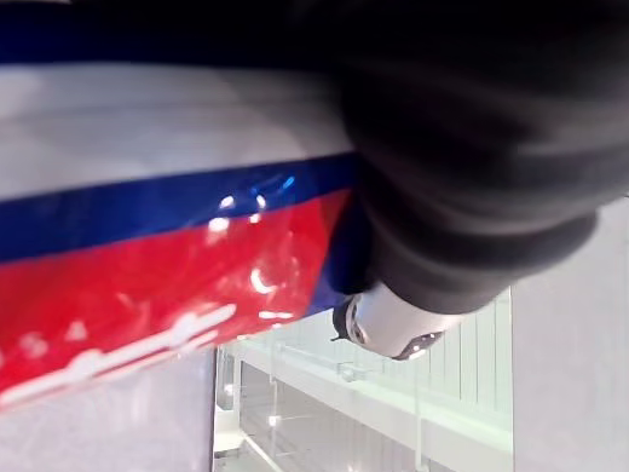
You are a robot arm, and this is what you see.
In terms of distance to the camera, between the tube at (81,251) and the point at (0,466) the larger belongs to the point at (0,466).
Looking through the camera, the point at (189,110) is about 0.085 meters away.
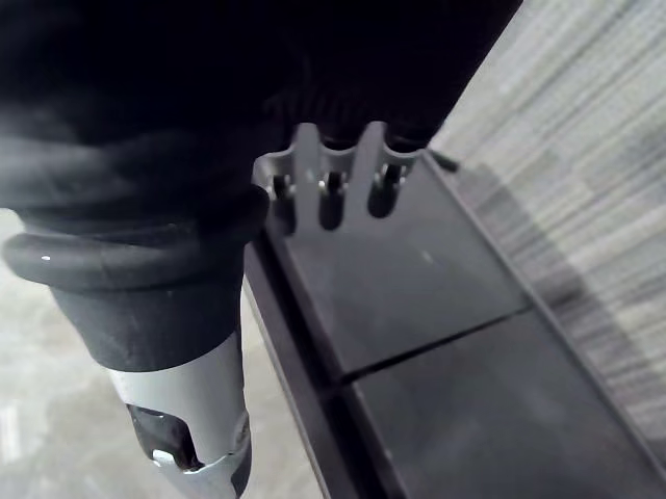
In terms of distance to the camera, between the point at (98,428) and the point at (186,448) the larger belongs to the point at (98,428).
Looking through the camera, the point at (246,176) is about 0.061 meters away.
